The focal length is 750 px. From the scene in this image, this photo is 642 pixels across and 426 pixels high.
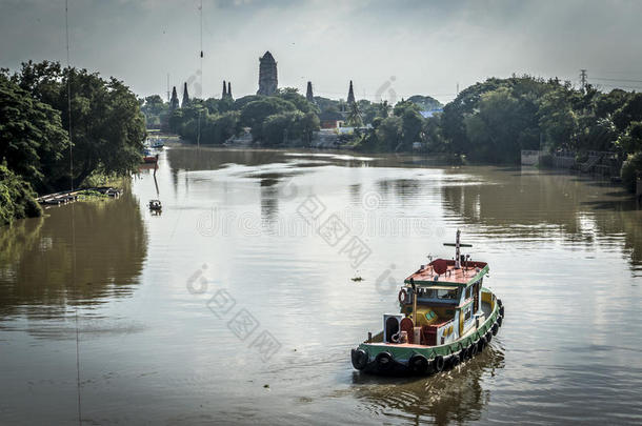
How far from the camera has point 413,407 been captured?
901 inches

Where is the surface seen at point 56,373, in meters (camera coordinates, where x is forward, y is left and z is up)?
(25.78, 9.15, -5.57)

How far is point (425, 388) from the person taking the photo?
2409cm

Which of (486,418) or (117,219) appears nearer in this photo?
(486,418)

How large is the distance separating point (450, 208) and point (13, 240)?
38946mm

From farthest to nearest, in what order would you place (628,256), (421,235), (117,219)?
(117,219)
(421,235)
(628,256)

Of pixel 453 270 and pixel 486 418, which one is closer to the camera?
pixel 486 418

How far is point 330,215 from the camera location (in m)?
67.6

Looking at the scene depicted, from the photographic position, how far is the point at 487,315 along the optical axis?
98.5ft

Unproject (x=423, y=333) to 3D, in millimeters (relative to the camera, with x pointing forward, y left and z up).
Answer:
(25547, -3515, -4146)

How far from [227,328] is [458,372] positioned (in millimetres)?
10077

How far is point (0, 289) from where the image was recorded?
125 ft

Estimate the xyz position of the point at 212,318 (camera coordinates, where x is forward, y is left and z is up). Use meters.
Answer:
(32.41, 4.73, -4.57)

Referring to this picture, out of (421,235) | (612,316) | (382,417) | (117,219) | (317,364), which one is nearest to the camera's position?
(382,417)

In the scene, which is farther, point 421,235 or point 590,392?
point 421,235

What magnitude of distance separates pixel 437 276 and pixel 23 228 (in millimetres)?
42552

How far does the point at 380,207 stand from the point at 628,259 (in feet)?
100

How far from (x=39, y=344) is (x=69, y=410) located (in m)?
6.87

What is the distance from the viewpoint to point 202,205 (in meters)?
74.9

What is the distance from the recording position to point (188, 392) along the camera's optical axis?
945 inches

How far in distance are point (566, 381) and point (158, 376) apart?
13.7 meters

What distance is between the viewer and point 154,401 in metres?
23.4

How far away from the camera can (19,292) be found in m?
37.5
